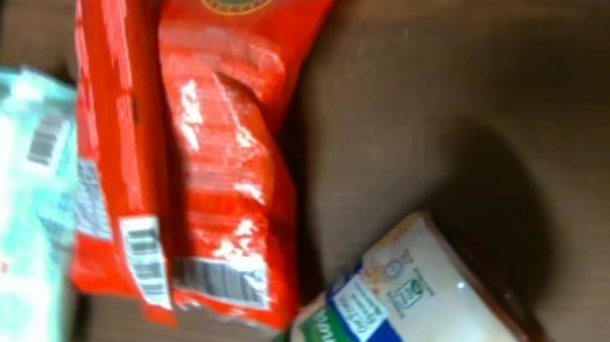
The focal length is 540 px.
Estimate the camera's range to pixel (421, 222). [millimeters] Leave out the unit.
156

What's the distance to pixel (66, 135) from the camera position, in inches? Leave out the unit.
9.6

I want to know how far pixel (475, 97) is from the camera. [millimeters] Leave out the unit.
201

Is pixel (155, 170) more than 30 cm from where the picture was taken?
No.

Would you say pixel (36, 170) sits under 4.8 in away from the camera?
No.

